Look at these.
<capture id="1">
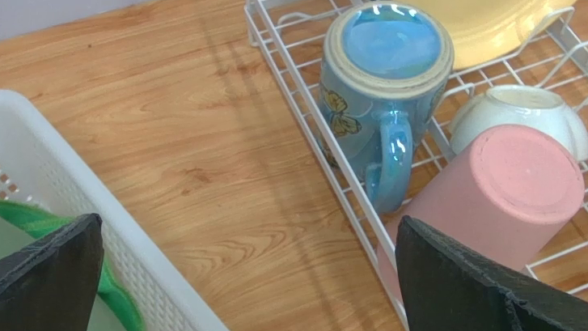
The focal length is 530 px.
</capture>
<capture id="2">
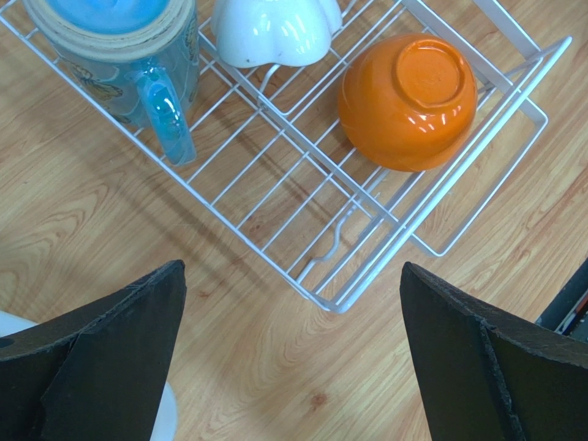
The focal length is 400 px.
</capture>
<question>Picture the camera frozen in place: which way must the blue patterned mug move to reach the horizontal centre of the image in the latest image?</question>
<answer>right</answer>
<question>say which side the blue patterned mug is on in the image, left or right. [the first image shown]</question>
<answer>right</answer>
